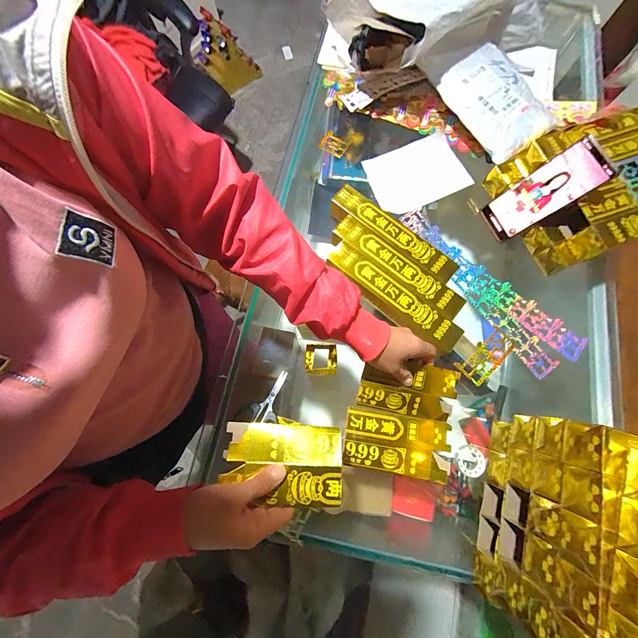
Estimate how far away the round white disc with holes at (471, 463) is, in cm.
40.0
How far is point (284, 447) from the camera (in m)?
0.302
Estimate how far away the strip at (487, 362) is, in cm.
44.1
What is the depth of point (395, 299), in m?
0.421
